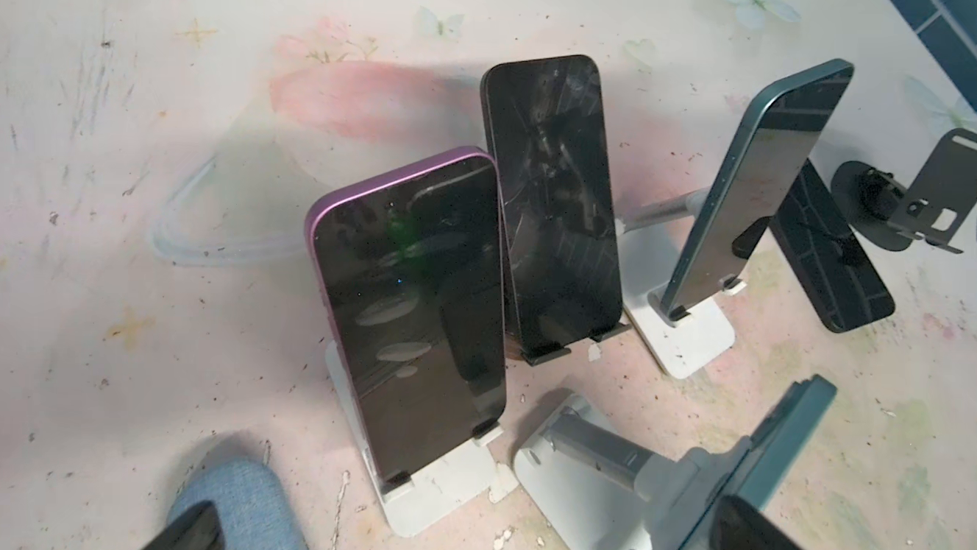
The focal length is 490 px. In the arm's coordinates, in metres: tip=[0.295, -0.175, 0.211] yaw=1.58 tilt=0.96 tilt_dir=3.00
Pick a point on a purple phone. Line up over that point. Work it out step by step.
Purple phone: at (400, 234)
Going straight down, the gripper lands at: (376, 517)
Error right in the image ≈ -0.009 m (as if seen from straight overhead; perspective puts the point's pixel right of the landing spot)
Error up in the image ≈ 0.081 m
Image right, in the arm's axes = (cos(yaw), sin(yaw)) = (cos(1.58), sin(1.58)) = (-0.009, 1.000)
Image up, in the arm's axes = (-sin(yaw), cos(yaw)) = (-1.000, -0.009)
Move = error right · image right + error up · image up = -0.009 · (-0.009, 1.000) + 0.081 · (-1.000, -0.009) = (-0.081, -0.010) m
Goal = tip + move = (0.295, -0.175) + (-0.081, -0.010) = (0.214, -0.185) m
Length of the move = √((-0.081)² + (-0.010)²) = 0.082 m
Already lined up (within 0.02 m)? 0.082 ≥ 0.02, so no
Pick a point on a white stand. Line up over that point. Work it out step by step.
White stand: at (454, 476)
Going straight down, the gripper lands at: (376, 517)
Error right in the image ≈ 0.043 m
Error up in the image ≈ 0.019 m
Image right, in the arm's axes = (cos(yaw), sin(yaw)) = (cos(1.58), sin(1.58)) = (-0.009, 1.000)
Image up, in the arm's axes = (-sin(yaw), cos(yaw)) = (-1.000, -0.009)
Move = error right · image right + error up · image up = 0.043 · (-0.009, 1.000) + 0.019 · (-1.000, -0.009) = (-0.019, 0.043) m
Goal = tip + move = (0.295, -0.175) + (-0.019, 0.043) = (0.276, -0.132) m
Length of the move = √((-0.019)² + 0.043²) = 0.047 m
Already lined up (within 0.02 m)? 0.047 ≥ 0.02, so no
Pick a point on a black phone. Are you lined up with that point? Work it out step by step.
Black phone: at (542, 99)
Going straight down, the gripper lands at: (376, 517)
Error right in the image ≈ 0.065 m
Error up in the image ≈ 0.183 m
Image right, in the arm's axes = (cos(yaw), sin(yaw)) = (cos(1.58), sin(1.58)) = (-0.009, 1.000)
Image up, in the arm's axes = (-sin(yaw), cos(yaw)) = (-1.000, -0.009)
Move = error right · image right + error up · image up = 0.065 · (-0.009, 1.000) + 0.183 · (-1.000, -0.009) = (-0.184, 0.063) m
Goal = tip + move = (0.295, -0.175) + (-0.184, 0.063) = (0.111, -0.112) m
Length of the move = √((-0.184)² + 0.063²) = 0.194 m
Lined up (within 0.02 m)? 0.194 ≥ 0.02, so no
